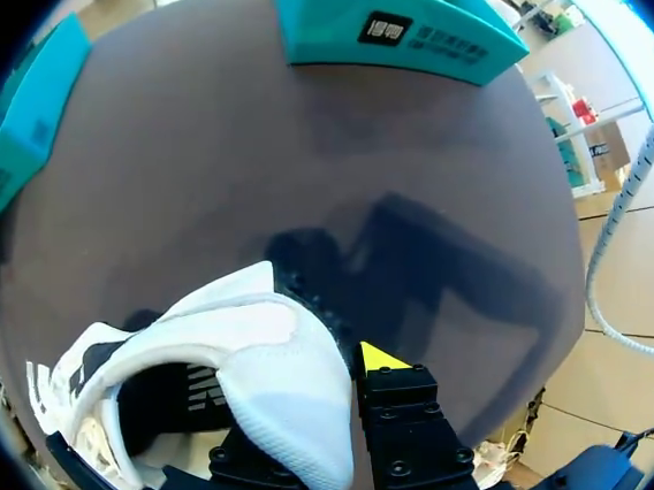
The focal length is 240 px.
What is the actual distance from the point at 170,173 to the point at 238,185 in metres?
0.08

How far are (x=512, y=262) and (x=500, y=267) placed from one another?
0.04 m

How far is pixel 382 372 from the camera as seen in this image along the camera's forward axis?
0.09m

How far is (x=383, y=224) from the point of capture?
249 millimetres

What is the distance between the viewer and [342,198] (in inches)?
9.50

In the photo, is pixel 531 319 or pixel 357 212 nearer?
pixel 357 212

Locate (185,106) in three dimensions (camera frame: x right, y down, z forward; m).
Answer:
(-0.167, -0.162, 0.214)

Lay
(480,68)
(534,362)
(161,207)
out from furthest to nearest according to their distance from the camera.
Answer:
(534,362) → (480,68) → (161,207)

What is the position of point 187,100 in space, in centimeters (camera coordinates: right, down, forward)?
(-16.8, -17.1, 21.4)

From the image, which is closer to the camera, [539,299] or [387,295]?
[387,295]

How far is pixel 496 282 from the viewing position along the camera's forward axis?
27.9 centimetres

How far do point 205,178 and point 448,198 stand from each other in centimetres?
27.7

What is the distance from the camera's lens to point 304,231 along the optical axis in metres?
0.23

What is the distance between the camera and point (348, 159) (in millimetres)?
247

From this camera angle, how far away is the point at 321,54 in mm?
235

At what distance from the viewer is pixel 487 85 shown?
0.33 m

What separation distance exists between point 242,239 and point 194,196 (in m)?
0.07

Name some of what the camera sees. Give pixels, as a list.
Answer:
- sneaker (248, 353)
